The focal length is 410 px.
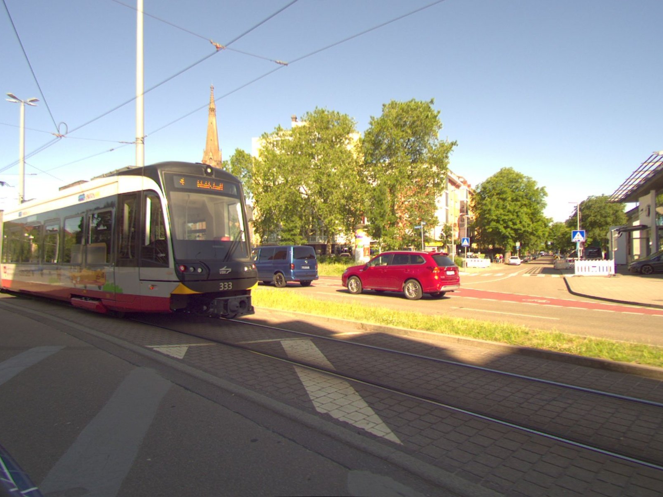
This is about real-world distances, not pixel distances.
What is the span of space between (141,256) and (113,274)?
47.1 inches

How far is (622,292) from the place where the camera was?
16.5 meters

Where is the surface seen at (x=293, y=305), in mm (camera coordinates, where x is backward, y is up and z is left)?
(-10012, -1356, 923)

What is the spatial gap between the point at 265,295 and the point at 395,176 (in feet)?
114

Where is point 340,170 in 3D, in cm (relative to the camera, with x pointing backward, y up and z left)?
(-4617, 848, -100)

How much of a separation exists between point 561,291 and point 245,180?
15.2 metres

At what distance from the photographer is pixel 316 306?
9983mm

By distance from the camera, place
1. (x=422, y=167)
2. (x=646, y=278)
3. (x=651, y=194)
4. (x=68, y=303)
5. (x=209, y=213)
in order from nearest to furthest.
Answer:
(x=209, y=213) → (x=68, y=303) → (x=646, y=278) → (x=651, y=194) → (x=422, y=167)

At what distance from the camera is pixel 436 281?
44.6ft

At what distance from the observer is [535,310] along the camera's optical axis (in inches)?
438

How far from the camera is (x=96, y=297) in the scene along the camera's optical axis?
9.65 m

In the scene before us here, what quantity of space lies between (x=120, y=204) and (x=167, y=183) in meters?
1.74

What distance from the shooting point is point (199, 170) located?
26.4ft

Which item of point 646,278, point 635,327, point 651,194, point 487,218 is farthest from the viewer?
point 487,218

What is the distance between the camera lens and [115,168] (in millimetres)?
9960

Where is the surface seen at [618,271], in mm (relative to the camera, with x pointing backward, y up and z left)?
(-26760, -1435, -18348)

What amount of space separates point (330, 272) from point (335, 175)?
59.1 ft

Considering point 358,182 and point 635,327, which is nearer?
point 635,327

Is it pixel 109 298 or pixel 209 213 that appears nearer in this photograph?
pixel 109 298

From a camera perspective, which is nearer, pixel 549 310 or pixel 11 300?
pixel 549 310

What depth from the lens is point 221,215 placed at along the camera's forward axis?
10.3m

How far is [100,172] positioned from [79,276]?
255 centimetres

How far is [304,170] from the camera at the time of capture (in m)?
50.9
